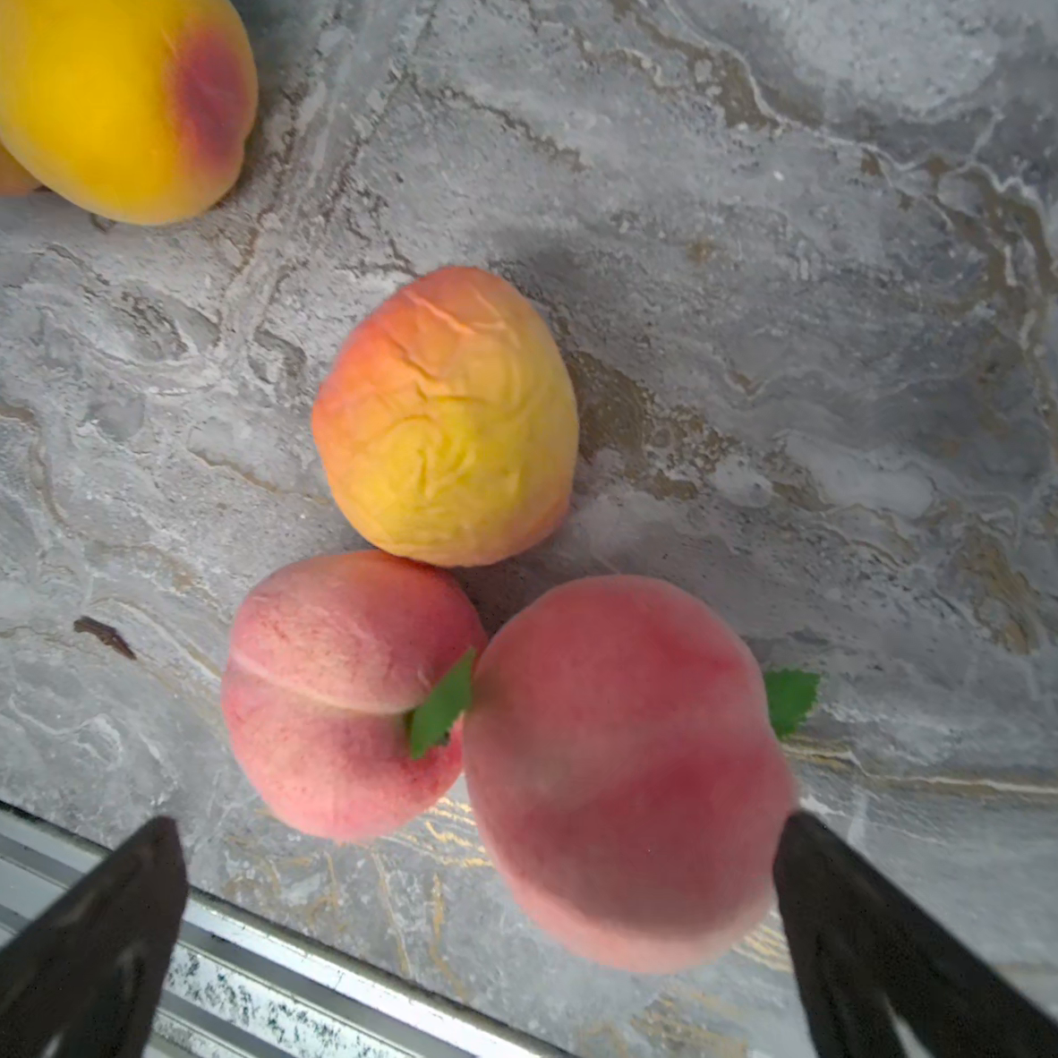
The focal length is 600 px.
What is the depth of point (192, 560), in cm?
24.0
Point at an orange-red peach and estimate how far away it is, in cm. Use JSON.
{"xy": [630, 783], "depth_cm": 11.4}
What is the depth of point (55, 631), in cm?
26.4
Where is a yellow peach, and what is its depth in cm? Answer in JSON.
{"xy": [445, 422], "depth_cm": 13.5}
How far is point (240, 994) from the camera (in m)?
0.233
